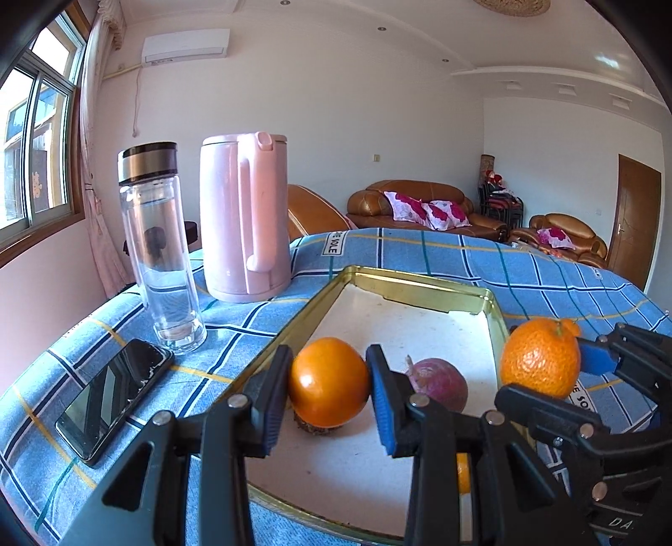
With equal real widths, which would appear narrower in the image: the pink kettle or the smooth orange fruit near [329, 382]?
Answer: the pink kettle
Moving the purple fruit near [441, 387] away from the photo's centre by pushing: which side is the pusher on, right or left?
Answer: left
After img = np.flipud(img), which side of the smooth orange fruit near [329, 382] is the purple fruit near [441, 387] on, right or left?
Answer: right
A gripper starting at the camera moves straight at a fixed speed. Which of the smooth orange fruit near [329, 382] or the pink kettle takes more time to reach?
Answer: the pink kettle
